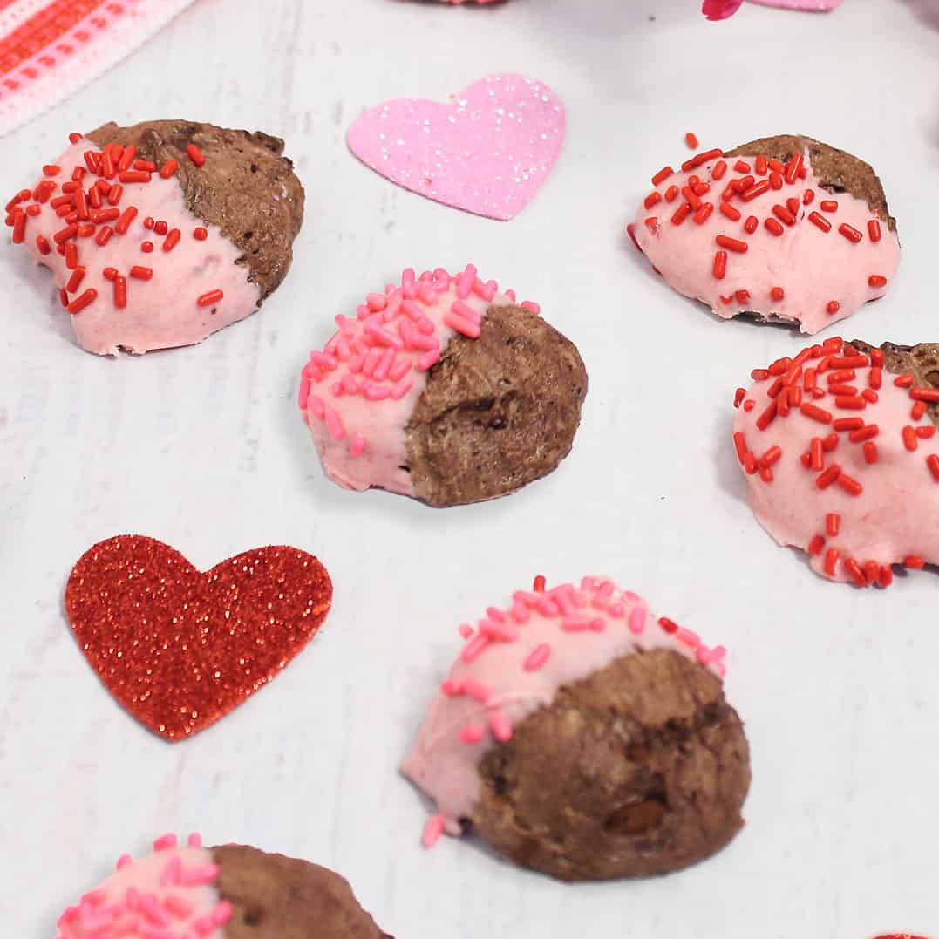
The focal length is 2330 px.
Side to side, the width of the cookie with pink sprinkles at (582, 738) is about 5 cm.
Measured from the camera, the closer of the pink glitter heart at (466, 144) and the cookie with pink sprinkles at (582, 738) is the cookie with pink sprinkles.
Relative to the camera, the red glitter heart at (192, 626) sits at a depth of 38 cm.
